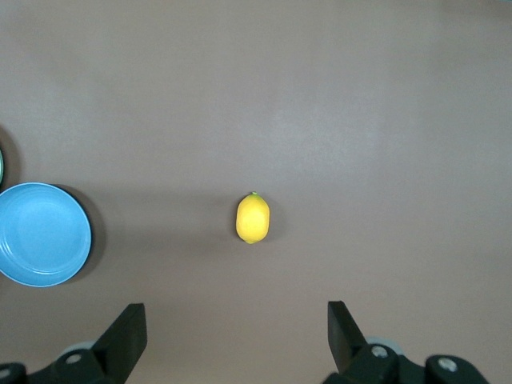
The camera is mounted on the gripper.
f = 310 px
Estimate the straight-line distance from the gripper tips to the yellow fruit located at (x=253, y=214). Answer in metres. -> 0.375 metres
